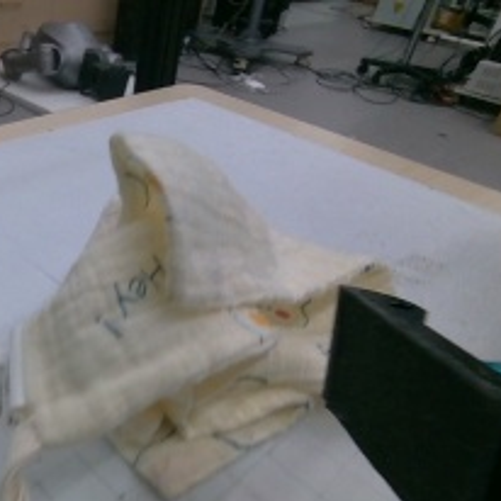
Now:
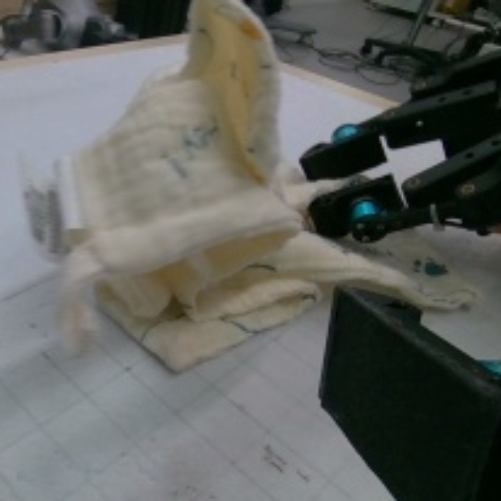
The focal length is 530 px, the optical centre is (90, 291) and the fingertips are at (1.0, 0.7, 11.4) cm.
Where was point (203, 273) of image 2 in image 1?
[184, 400]
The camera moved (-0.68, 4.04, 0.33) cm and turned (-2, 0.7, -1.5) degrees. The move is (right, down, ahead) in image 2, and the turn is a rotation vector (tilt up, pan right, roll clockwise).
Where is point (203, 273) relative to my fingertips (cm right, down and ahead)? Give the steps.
Same point in image 1: (184, 400)
Lens distortion: small
With the camera's turn undone = (184, 400) rotated by (2, -0.7, 1.5) degrees = (174, 383)
Parallax in y = 383 - 273 = 110 px
Pixels from centre = 383 - 291 = 92 px
Depth = (focal length · move down - pixels from centre · move ahead) / parallax = (530 · 4.04 - 92 · 0.33) / 110 = (2141.2 - 30.36) / 110 = 2110.84 / 110 = 19.2 cm
Right of the camera = (x - centre x) · depth / focal length = (203 - 90) · 19.2 / 530 = 4.1 cm
Down from the camera = (y - centre y) · depth / focal length = (273 - 291) · 19.2 / 530 = -0.7 cm
From the fingertips = (right, down, depth) - fingertips = (4.1, -0.7, 19.2) - (1.0, 0.7, 11.4) = (3.1, -1.4, 7.8) cm
Is that point where the fingertips would close? no
